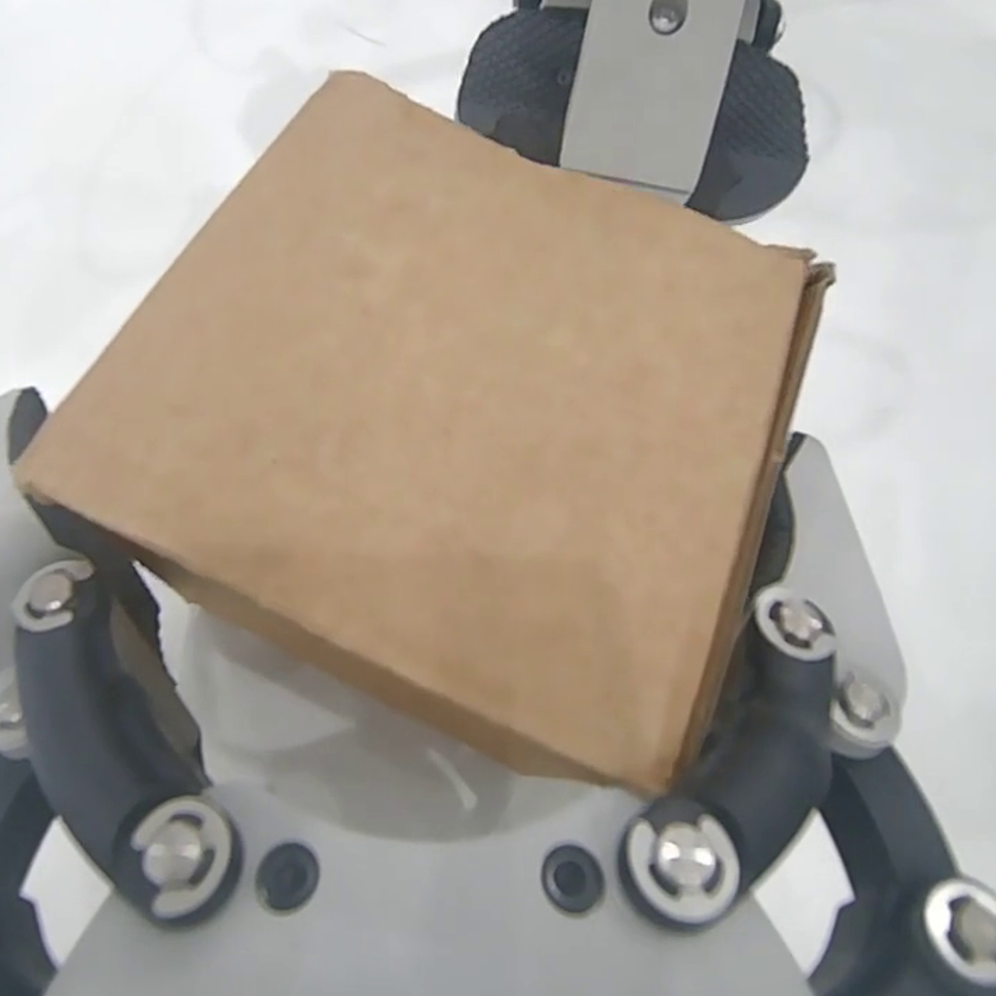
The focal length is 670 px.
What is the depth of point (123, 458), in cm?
7.9
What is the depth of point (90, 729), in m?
0.067
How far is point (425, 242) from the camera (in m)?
0.096
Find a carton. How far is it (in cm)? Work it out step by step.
Pixel: (437, 443)
Edge pixels: (143, 302), (758, 548)
Size in pixels = √((758 - 143)² + (548 - 302)²) = 662 px
Physical size ≈ 8.7 cm
Distance from the camera = focal length · physical size / size in pixels = 670 · 8.7 / 662 = 8.8 cm
